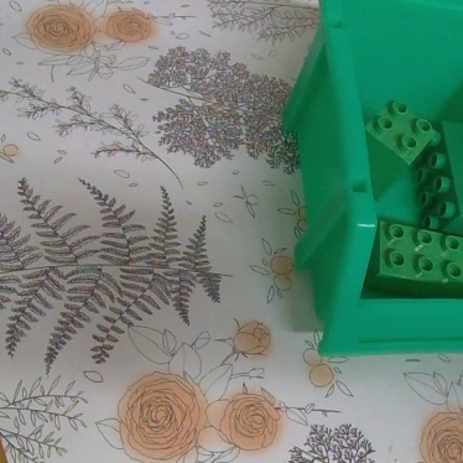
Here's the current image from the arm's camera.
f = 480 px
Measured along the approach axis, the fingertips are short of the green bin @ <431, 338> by 12 centimetres.
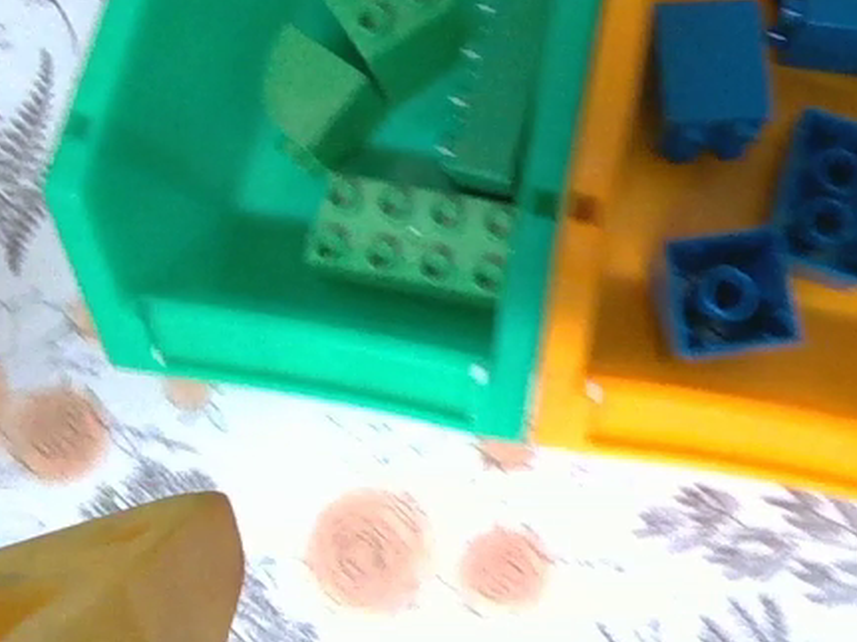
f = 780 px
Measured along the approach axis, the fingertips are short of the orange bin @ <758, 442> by 9 centimetres.
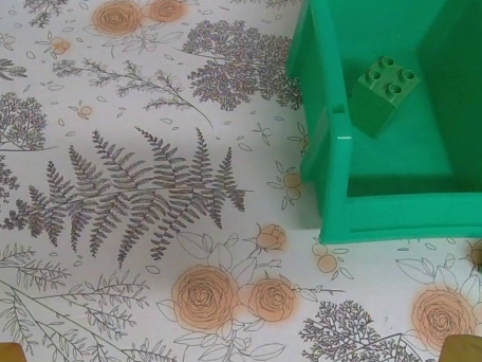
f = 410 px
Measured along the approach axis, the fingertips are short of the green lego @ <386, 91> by 21 centimetres.
